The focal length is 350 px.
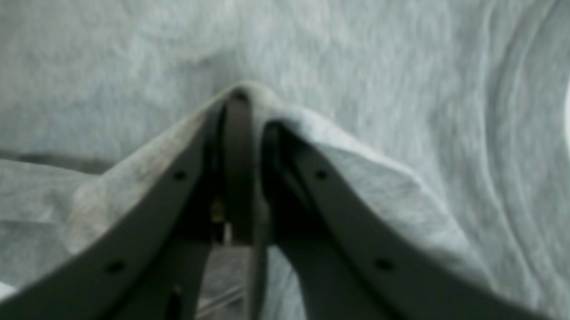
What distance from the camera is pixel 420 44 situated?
200 mm

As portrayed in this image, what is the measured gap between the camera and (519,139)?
0.178m

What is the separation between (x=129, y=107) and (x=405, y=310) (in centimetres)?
23.7

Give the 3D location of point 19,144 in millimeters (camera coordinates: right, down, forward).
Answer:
(-213, -12, 257)

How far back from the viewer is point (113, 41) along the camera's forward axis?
0.852ft

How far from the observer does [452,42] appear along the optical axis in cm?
19.6

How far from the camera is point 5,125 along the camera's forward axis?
0.267 meters

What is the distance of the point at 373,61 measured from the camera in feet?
0.671

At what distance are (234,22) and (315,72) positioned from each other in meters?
0.073

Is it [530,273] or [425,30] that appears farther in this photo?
[425,30]

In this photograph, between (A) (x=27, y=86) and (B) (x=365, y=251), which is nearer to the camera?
(B) (x=365, y=251)

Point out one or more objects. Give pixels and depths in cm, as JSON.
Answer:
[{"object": "grey T-shirt", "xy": [351, 40], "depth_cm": 21.1}]

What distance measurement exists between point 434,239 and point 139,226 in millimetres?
140

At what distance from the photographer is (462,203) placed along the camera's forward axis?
0.575 ft

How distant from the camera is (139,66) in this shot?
24.7 centimetres

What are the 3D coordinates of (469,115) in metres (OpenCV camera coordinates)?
(0.094, -0.023, 0.185)

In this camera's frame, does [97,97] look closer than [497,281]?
No

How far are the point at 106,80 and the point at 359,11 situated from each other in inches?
7.51
